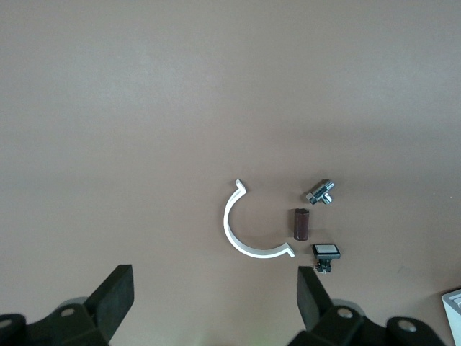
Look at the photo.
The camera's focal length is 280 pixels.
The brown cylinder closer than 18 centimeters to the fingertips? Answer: Nope.
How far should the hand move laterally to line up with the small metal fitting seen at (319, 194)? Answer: Looks like 18.0 centimeters to the right.
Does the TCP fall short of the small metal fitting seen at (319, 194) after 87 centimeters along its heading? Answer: Nope.
